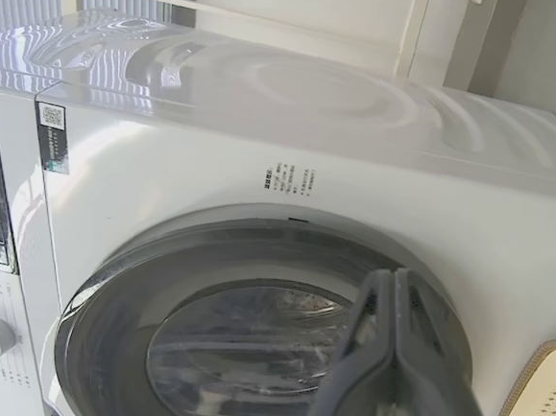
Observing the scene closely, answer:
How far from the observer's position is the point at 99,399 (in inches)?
21.96

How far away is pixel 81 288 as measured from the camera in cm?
49.2

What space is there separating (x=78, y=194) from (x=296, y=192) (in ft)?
0.64

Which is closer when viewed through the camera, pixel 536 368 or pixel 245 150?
pixel 245 150

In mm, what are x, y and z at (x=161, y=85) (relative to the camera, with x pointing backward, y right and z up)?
(-495, -111, 121)

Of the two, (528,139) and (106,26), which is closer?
(528,139)

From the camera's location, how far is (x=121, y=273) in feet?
1.50

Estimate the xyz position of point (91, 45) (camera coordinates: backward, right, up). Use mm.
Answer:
(-569, -202, 181)

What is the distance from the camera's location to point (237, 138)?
42.2 centimetres

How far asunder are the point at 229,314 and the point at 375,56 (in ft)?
2.58

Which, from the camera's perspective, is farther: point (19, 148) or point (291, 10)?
point (291, 10)

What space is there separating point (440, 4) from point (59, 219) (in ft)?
3.00

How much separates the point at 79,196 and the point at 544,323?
1.625ft

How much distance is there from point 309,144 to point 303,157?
0.045 feet

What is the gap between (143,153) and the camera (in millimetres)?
437

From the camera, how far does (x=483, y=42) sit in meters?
0.96

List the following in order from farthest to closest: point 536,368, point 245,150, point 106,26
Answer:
point 106,26 > point 536,368 > point 245,150

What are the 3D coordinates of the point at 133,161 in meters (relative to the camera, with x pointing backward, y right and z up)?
(-0.441, -0.121, 0.040)

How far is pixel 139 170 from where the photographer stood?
44.5 cm

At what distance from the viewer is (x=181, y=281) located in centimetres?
47.7

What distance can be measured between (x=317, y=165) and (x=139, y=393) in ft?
1.16

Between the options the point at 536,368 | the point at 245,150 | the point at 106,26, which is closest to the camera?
the point at 245,150

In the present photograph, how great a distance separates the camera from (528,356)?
1.672 ft
